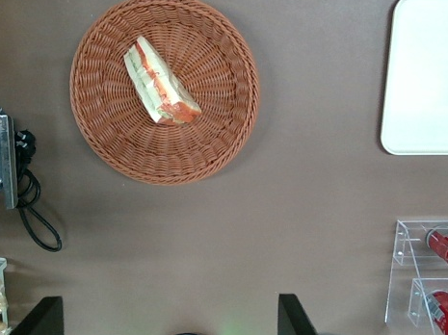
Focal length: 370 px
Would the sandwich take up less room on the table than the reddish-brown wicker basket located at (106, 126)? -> yes
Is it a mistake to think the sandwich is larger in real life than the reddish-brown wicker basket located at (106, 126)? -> yes
